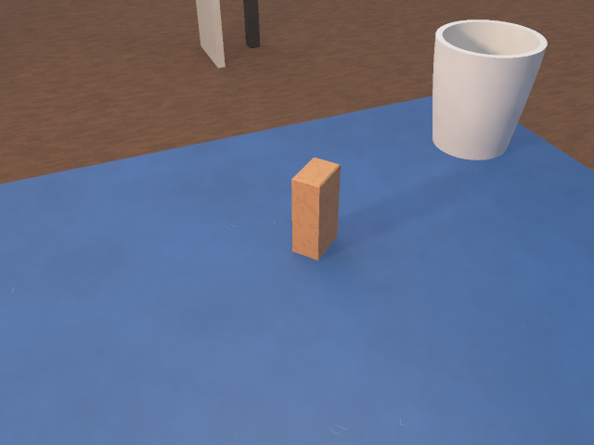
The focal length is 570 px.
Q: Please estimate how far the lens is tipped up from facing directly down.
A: around 52°
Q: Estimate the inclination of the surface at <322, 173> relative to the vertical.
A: around 89°
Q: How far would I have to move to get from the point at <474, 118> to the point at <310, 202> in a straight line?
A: around 158 millimetres
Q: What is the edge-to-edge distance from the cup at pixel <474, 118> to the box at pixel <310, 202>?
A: around 126 millimetres
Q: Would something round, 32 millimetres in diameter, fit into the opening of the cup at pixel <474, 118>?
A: yes
